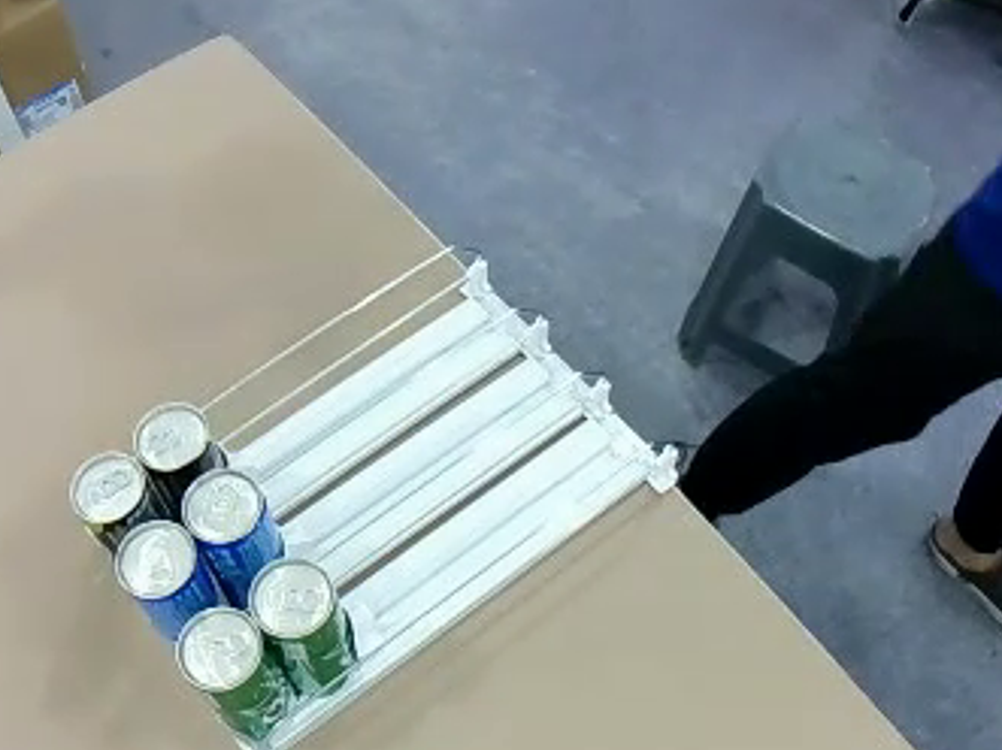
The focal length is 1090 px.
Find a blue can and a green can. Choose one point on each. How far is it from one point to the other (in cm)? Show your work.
Blue can: pixel (225, 512), depth ≈ 66.0 cm
Green can: pixel (292, 597), depth ≈ 63.8 cm
Gap in the image plane ≈ 6.9 cm
Depth gap = 66.0 - 63.8 = 2.2 cm
Total distance = √(gap in the image plane² + depth gap²) = √(6.9² + 2.2²) = 7.2 cm
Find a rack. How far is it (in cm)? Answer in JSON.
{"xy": [446, 452], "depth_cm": 83.1}
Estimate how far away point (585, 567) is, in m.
0.800
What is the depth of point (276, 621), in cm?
63.3
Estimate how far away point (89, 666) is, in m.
0.763
